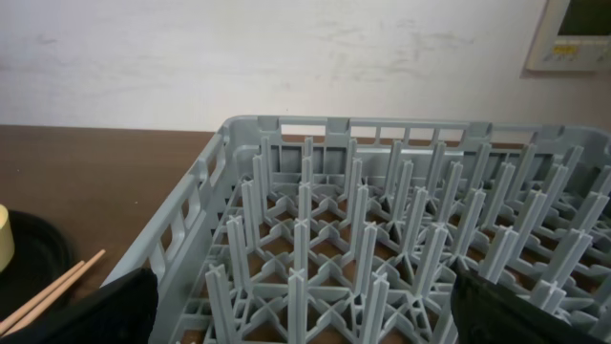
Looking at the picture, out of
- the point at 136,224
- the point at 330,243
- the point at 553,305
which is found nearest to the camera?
the point at 553,305

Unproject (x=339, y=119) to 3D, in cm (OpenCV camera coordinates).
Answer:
(5.0, -6.9, 41.9)

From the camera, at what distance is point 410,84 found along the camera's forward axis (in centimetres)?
56.8

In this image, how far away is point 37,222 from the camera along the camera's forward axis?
1.165 feet

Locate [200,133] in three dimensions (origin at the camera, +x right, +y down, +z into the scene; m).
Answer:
(-0.210, -0.077, 0.632)

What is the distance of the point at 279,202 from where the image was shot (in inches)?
15.21

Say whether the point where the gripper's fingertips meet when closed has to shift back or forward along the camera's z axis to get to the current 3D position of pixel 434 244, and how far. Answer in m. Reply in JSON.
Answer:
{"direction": "forward", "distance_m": 0.148}

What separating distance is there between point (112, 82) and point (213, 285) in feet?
1.889

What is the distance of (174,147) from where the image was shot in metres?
0.577

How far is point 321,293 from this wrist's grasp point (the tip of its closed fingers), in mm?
199

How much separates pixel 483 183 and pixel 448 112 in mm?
199

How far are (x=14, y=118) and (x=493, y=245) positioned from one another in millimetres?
895

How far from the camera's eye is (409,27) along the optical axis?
0.523 metres

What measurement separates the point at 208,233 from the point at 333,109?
373mm

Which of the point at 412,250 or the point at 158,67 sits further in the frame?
the point at 158,67

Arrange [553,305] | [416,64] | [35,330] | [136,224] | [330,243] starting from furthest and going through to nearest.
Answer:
[416,64], [136,224], [330,243], [553,305], [35,330]

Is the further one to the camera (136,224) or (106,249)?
(136,224)

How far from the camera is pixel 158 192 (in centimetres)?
44.6

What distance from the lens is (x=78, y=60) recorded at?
0.593 m

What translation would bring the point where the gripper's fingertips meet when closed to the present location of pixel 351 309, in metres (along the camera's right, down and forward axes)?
(0.042, 0.083, 0.168)

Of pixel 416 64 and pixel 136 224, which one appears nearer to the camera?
pixel 136 224

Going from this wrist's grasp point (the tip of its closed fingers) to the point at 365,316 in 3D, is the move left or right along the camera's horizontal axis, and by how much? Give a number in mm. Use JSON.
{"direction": "right", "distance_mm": 44}

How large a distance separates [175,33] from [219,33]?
82 mm

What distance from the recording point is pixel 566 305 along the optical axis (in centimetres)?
26.7

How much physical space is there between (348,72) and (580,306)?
0.451 metres

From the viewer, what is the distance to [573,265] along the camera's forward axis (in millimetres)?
263

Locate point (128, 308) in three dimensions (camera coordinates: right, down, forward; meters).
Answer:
(-0.045, 0.036, 0.080)
